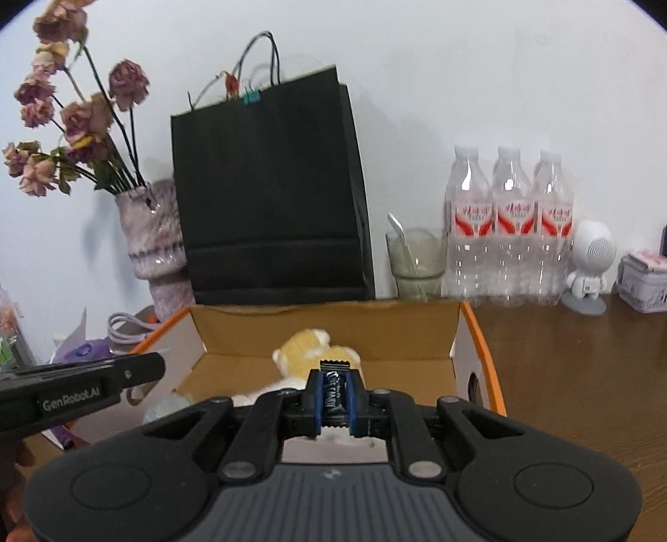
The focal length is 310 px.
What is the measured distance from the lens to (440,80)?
0.375 m

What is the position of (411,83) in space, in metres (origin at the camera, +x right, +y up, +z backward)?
(0.109, 0.271, -0.386)

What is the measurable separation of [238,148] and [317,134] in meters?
0.109

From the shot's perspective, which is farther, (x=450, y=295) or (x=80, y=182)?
(x=80, y=182)

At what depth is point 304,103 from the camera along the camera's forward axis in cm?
32.8

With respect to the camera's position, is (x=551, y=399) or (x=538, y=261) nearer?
(x=551, y=399)

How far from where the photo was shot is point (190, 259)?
0.427 metres

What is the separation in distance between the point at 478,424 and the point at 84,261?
36.78 inches

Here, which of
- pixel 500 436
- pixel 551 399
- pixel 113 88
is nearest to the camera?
pixel 500 436

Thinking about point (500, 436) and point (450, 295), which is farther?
point (450, 295)

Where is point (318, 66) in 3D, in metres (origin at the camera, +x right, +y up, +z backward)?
(-0.021, 0.309, -0.403)

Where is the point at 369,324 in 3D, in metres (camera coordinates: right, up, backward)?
(0.037, -0.055, -0.325)

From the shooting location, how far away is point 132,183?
422 millimetres

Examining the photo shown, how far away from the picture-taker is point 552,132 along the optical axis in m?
0.355

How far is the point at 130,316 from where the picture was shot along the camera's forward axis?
0.503m

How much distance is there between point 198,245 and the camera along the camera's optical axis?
16.54 inches

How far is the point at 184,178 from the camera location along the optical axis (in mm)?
393

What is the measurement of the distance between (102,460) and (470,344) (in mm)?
270

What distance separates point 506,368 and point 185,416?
12.78 inches

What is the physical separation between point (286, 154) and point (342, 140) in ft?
0.237

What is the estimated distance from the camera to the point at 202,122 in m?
0.371

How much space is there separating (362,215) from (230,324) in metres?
0.208

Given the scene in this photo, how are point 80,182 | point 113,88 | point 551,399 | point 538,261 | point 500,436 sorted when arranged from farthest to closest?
point 80,182, point 538,261, point 113,88, point 551,399, point 500,436
